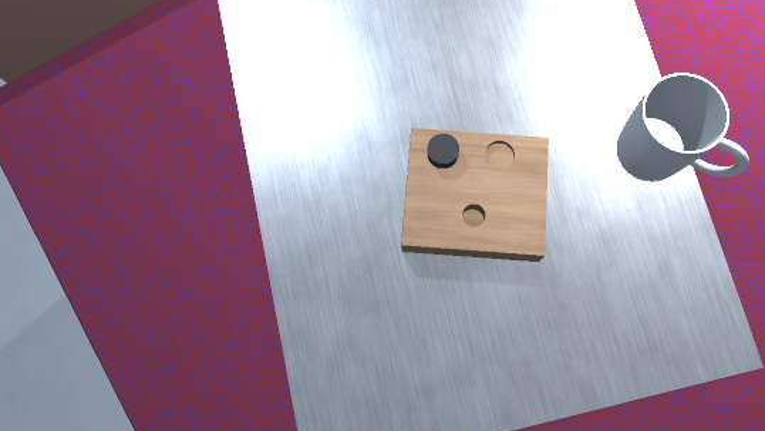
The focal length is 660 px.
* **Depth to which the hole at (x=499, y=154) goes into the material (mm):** 7 mm
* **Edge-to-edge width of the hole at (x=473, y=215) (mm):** 23 mm
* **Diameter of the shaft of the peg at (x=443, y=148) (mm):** 31 mm
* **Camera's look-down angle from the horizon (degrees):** 75 deg
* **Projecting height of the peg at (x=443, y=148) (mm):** 16 mm
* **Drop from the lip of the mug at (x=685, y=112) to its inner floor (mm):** 92 mm
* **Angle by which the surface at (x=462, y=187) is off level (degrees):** 0 deg
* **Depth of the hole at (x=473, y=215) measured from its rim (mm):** 21 mm
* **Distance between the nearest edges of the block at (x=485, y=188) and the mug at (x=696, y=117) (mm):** 73 mm
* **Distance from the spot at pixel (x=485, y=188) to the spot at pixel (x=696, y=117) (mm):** 217 mm
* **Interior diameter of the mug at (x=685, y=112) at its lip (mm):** 73 mm
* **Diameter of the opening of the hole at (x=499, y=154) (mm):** 29 mm
